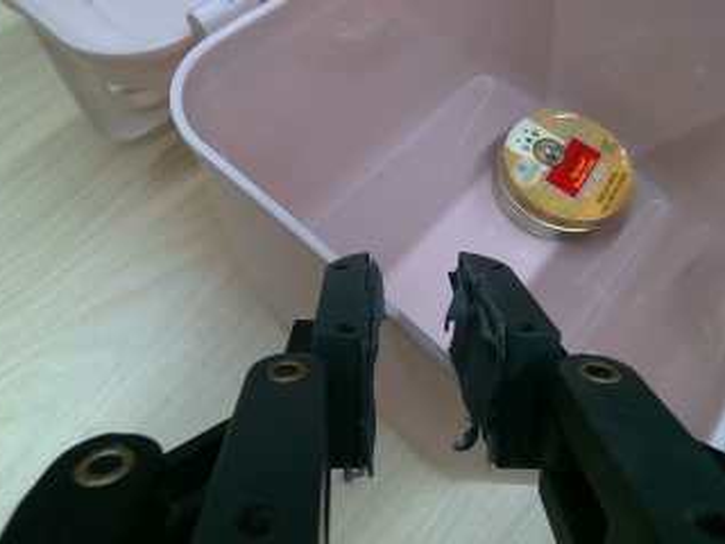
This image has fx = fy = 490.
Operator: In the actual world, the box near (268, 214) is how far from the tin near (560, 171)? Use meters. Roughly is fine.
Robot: 0.20 m.
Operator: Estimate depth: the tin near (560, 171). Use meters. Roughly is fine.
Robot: 0.26 m.
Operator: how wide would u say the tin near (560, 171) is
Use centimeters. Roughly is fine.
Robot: 7 cm.
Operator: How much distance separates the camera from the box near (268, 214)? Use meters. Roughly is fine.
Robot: 0.10 m.
